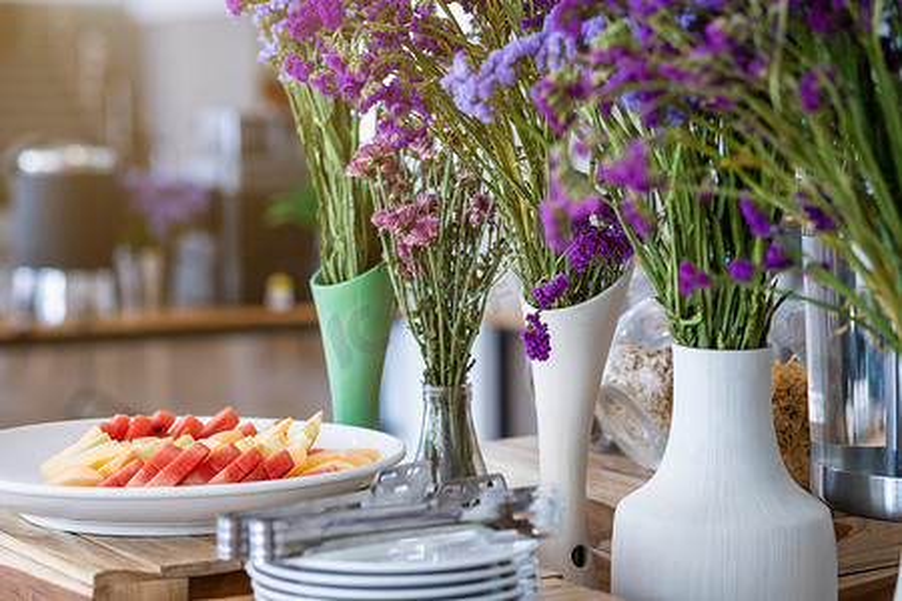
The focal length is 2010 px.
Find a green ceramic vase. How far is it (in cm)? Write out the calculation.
Pixel: (355, 341)
Opposite edges: (355, 279), (355, 425)
Size in pixels = 425 - 279 = 146 px
Physical size ≈ 15.3 cm
Distance = focal length * physical size / size in pixels = 2010 * 15.3 / 146 = 210.6 cm
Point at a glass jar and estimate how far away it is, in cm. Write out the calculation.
Pixel: (638, 385)
Opposite edges: (636, 461), (646, 299)
Size in pixels = sqrt((646 - 636)^2 + (461 - 299)^2) = 162 px
Physical size ≈ 16.4 cm
Distance = focal length * physical size / size in pixels = 2010 * 16.4 / 162 = 203.5 cm
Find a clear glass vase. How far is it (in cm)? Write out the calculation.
Pixel: (449, 433)
Opposite edges: (441, 387), (456, 477)
Size in pixels = sqrt((456 - 441)^2 + (477 - 387)^2) = 91 px
Physical size ≈ 8.4 cm
Distance = focal length * physical size / size in pixels = 2010 * 8.4 / 91 = 185.5 cm
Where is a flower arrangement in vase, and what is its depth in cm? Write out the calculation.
Pixel: (435, 279)
Opposite edges: (419, 147), (464, 475)
Size in pixels = sqrt((464 - 419)^2 + (475 - 147)^2) = 331 px
Physical size ≈ 30.2 cm
Distance = focal length * physical size / size in pixels = 2010 * 30.2 / 331 = 183.4 cm
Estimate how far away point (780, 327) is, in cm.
200.2
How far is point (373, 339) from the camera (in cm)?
209.8
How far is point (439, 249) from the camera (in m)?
1.816
